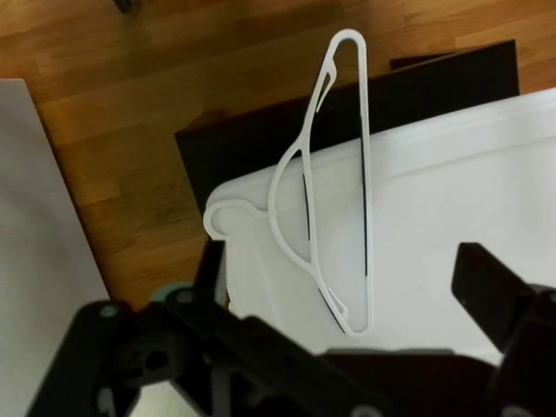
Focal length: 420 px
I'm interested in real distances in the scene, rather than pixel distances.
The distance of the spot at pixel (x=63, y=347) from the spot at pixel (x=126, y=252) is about 1.19 meters.
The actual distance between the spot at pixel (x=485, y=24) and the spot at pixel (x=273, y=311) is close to 0.91 meters.
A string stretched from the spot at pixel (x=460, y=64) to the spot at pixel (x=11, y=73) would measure 1.05 meters.
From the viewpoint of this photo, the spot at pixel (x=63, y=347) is 0.09 meters away.
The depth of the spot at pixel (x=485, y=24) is 1.06 meters.
